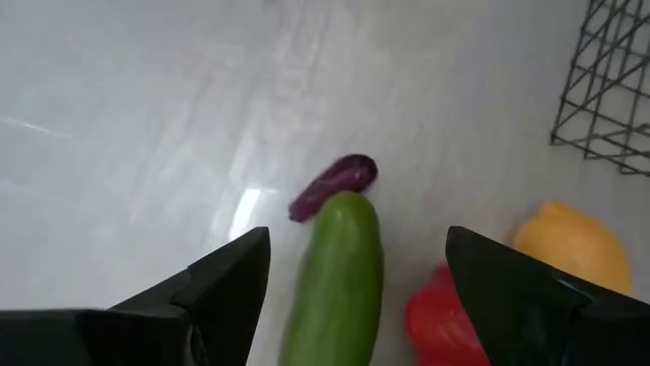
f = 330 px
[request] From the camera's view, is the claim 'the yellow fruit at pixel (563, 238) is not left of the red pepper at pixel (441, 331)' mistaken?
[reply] no
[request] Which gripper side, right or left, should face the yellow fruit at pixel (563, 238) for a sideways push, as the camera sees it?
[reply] right
